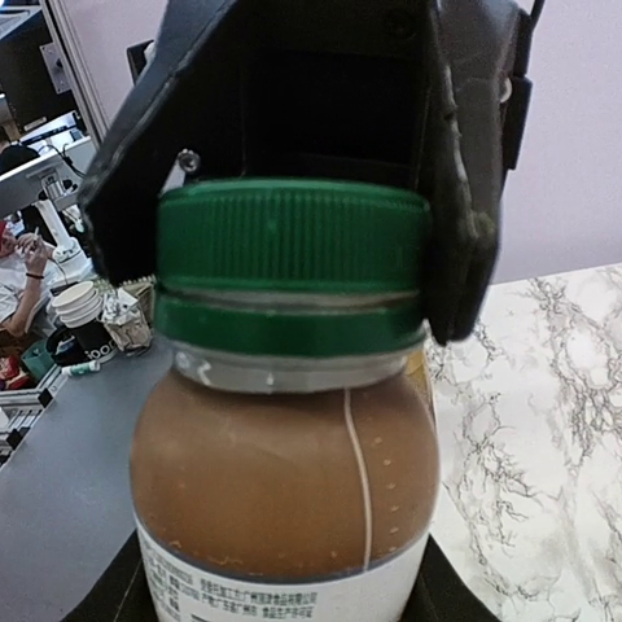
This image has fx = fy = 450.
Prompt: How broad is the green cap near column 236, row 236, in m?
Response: 0.021 meters or so.

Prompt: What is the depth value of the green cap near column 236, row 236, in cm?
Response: Estimated at 5.1 centimeters.

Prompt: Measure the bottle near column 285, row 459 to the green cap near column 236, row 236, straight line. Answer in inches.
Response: About 1.1 inches, straight-line.

